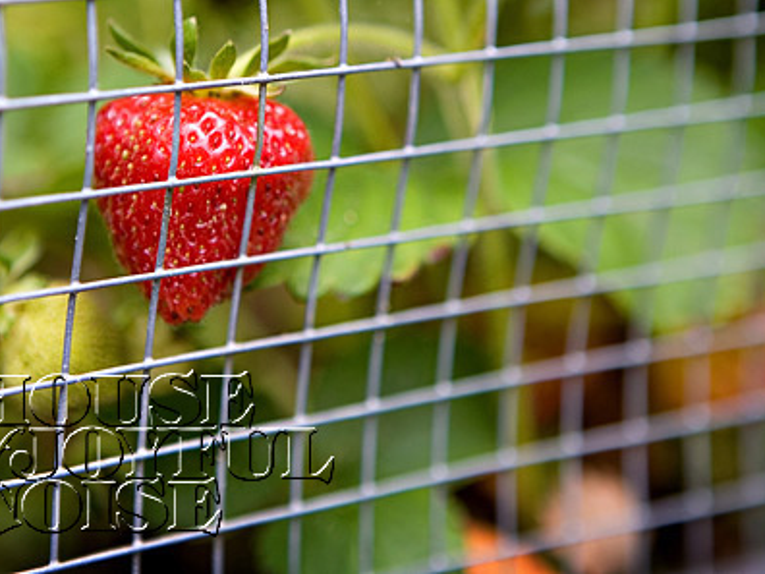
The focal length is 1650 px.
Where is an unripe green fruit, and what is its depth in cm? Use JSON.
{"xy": [49, 343], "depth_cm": 24.1}
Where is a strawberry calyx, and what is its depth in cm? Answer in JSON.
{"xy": [217, 64], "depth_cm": 24.1}
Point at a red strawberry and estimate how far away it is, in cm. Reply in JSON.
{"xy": [198, 201], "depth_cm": 23.9}
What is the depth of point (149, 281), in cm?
23.6
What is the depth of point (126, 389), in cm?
24.4
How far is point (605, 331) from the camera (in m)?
0.347
